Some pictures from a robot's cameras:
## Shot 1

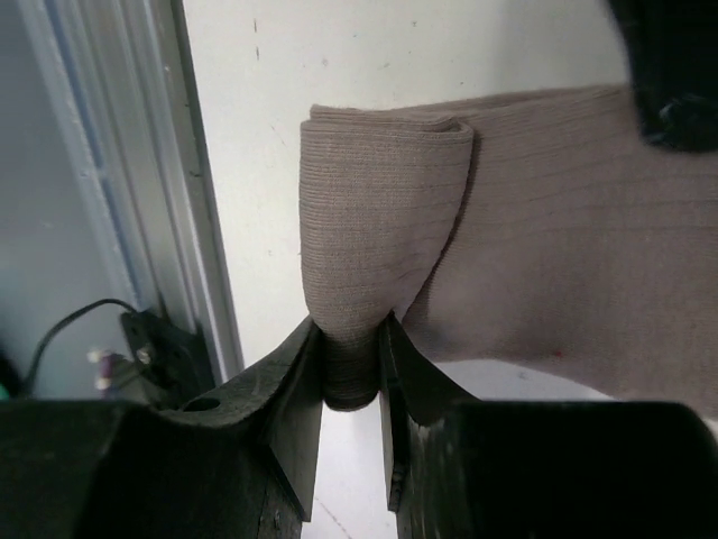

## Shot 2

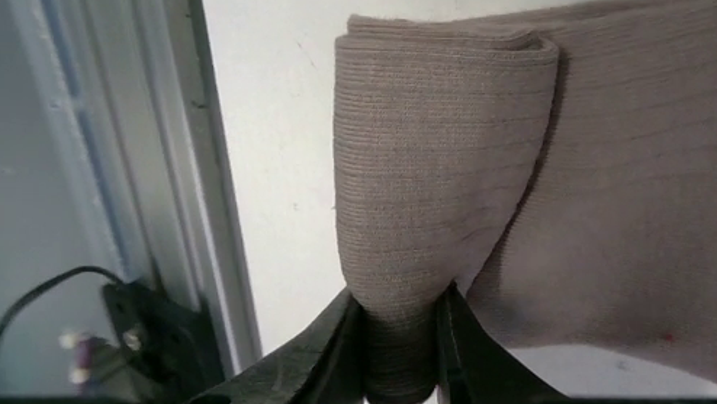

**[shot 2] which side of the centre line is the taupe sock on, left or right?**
Right

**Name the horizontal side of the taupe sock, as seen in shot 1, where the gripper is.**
Left

